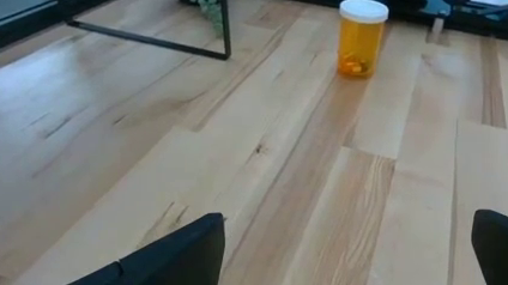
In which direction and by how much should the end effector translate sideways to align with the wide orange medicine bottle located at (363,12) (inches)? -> I'd say 1.4 in to the right.
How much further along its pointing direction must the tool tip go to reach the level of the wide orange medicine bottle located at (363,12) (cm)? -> 28.3 cm forward.
